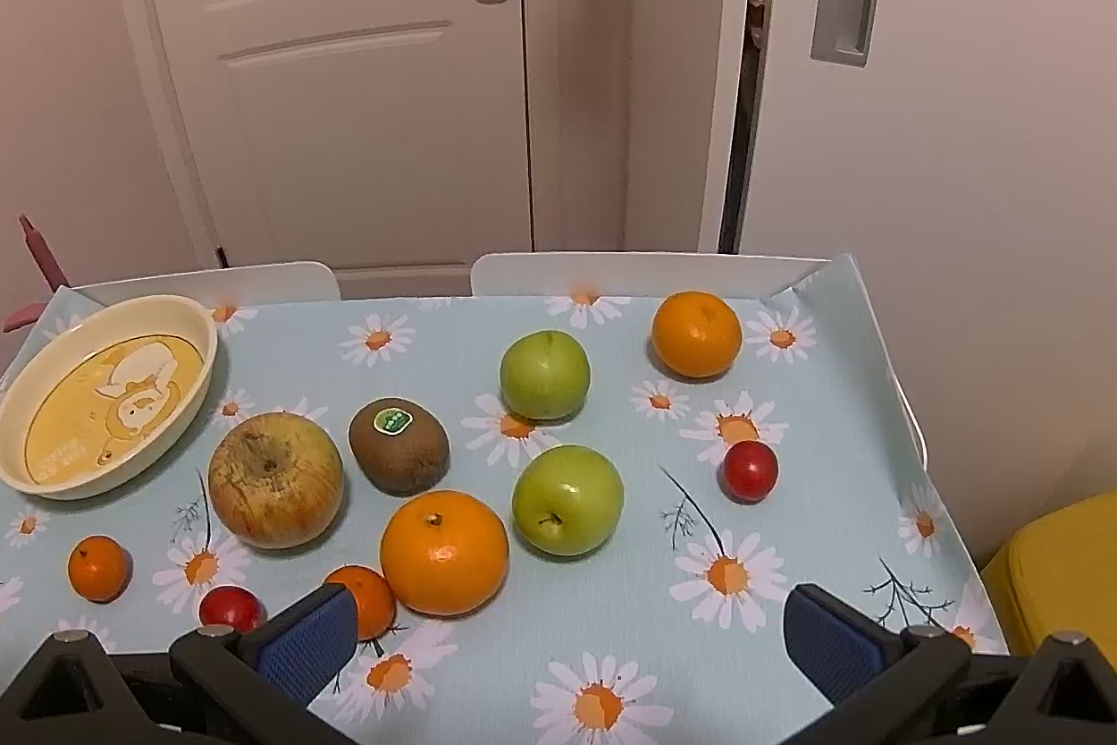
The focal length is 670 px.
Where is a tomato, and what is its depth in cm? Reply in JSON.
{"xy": [747, 469], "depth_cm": 35.0}
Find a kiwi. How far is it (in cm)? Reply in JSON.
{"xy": [400, 444], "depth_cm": 34.8}
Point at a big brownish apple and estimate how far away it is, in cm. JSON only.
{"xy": [276, 473], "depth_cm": 30.7}
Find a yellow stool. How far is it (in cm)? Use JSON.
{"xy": [1070, 570], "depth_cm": 67.8}
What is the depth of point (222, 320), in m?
0.48
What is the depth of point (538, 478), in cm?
31.7
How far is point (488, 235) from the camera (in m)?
1.43
